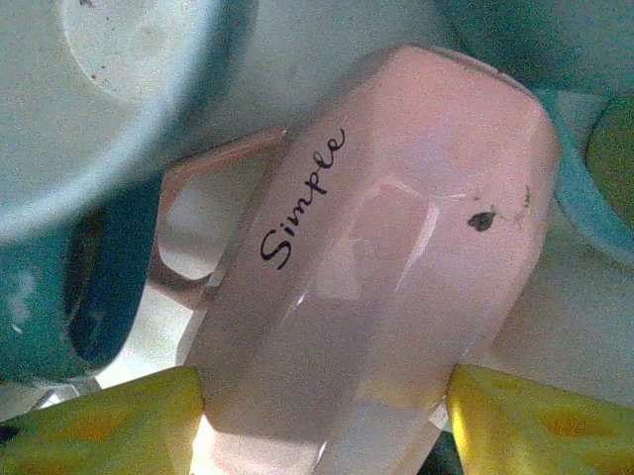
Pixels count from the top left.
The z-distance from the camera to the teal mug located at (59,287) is seven centimetres.
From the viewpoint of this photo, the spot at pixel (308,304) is eight centimetres away.
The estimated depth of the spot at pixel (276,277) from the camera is eight centimetres.
